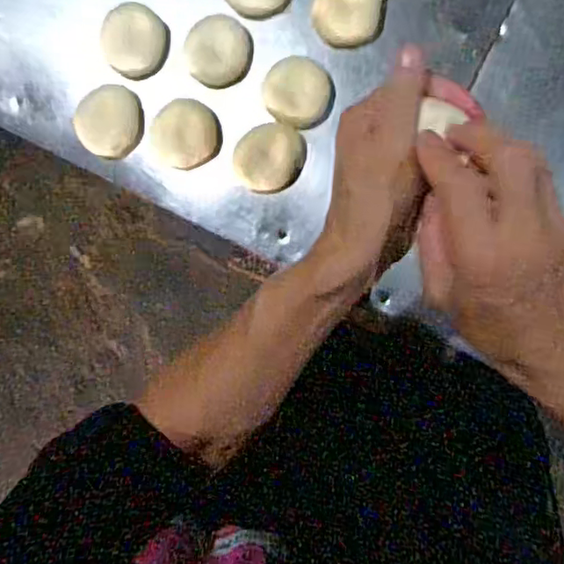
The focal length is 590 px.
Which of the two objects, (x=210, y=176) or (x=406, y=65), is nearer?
(x=406, y=65)

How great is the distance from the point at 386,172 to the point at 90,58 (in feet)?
1.329

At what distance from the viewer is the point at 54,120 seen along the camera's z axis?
604 millimetres

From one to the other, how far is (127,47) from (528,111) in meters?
0.374

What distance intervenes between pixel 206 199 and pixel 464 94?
29.5cm

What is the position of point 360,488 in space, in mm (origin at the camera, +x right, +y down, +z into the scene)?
(55, 143, 411)

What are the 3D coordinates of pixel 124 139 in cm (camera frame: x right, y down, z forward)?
(-15.1, -13.7, 56.7)

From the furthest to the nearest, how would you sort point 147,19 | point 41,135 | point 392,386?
point 41,135, point 147,19, point 392,386

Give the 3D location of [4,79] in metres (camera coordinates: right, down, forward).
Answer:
(-0.283, -0.207, 0.604)

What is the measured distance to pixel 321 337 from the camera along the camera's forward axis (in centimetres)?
38.3

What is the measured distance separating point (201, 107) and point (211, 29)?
2.75 inches

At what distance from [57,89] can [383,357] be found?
1.421 ft

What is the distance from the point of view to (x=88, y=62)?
0.597 metres

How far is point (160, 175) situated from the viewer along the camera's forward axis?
57.2cm

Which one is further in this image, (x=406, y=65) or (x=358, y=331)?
(x=358, y=331)

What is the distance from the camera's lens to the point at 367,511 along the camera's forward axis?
0.408 meters

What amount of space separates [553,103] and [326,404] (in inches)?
13.79

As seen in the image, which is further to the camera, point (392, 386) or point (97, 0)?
point (97, 0)

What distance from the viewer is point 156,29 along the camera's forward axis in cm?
55.4

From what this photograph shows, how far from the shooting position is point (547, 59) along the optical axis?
1.766 ft

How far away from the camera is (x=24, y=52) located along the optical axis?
1.955 feet

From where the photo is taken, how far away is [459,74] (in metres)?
0.542

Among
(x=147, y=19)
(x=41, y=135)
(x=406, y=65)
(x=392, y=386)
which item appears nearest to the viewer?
(x=406, y=65)
